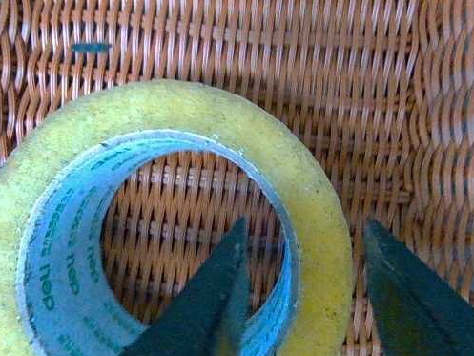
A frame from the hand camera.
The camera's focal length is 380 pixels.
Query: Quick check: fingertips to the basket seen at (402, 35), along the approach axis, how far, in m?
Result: 0.083
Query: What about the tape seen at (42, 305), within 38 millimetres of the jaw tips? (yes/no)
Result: No.
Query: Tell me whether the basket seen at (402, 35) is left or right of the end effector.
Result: right
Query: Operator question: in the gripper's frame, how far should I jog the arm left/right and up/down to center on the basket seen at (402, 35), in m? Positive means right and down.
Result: [0.049, -0.029]
